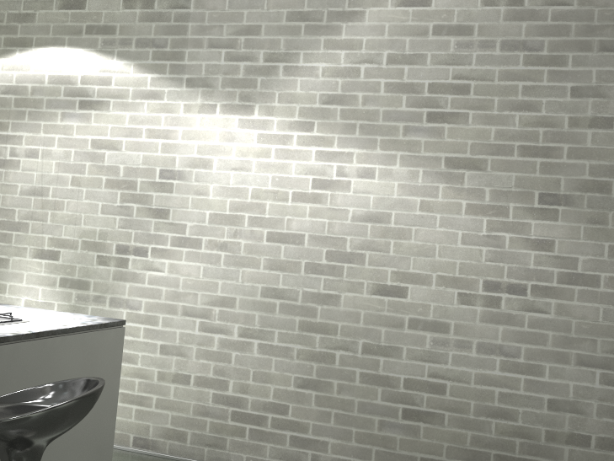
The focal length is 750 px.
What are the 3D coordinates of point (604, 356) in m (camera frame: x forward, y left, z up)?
(4.03, -1.62, -0.68)

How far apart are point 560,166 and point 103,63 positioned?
310cm

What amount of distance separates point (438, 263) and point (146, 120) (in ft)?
7.14

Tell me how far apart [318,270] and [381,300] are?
43cm

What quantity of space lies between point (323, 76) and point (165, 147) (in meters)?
1.17

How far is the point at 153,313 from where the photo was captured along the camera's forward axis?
4950mm

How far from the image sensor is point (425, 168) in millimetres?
4390

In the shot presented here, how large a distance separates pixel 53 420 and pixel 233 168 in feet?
8.70

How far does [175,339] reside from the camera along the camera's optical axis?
16.0ft

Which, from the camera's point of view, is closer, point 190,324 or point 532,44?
point 532,44

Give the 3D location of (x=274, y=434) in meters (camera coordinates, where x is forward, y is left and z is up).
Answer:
(4.64, 0.19, -1.25)

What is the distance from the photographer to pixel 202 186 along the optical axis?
4.87m

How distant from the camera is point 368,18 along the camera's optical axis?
4.54 m

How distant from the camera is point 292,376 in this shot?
15.1ft

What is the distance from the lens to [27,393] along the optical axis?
2.70m

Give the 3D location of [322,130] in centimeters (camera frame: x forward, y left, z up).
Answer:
(461, -9, 62)

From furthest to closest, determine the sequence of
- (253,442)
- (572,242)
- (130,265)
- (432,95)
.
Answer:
(130,265), (253,442), (432,95), (572,242)

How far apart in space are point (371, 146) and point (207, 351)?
1664mm

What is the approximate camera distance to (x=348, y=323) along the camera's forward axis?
4510 mm

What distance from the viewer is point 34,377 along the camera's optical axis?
3237 mm

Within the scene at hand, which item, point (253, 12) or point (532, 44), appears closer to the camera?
point (532, 44)

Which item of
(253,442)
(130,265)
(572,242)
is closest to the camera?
(572,242)

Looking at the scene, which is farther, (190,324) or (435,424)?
(190,324)
